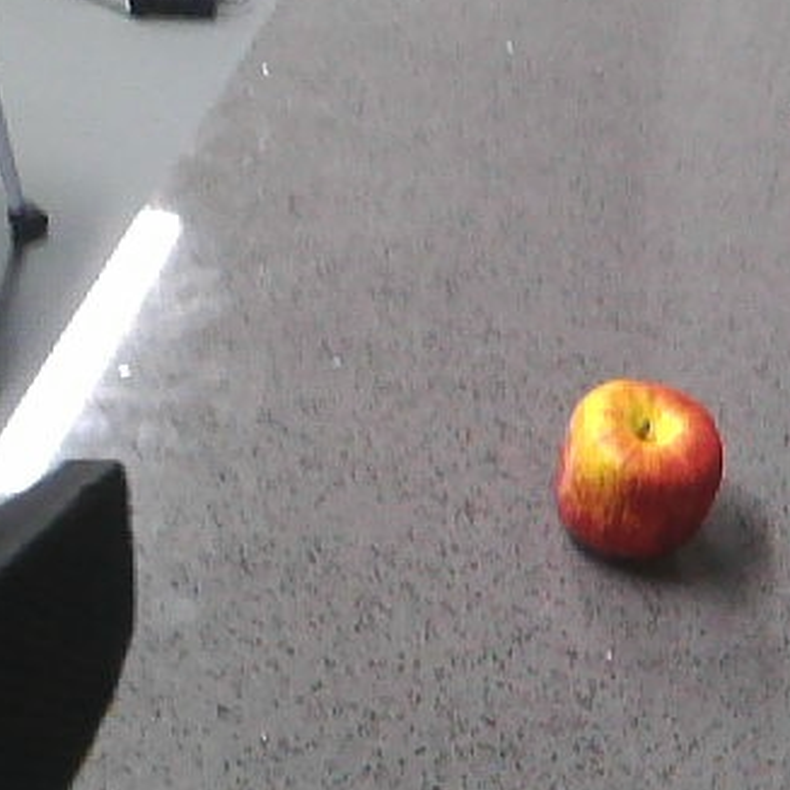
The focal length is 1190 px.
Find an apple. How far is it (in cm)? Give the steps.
Position in the image: (639, 484)
Edges: (629, 559), (651, 382)
Size in pixels = √((651 − 629)² + (559 − 382)²) = 178 px
Actual size ≈ 7.6 cm
Distance = focal length × actual size ÷ size in pixels = 1190 × 7.6 ÷ 178 = 50.8 cm
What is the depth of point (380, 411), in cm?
57.6
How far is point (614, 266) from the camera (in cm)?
70.3
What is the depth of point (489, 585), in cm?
50.3
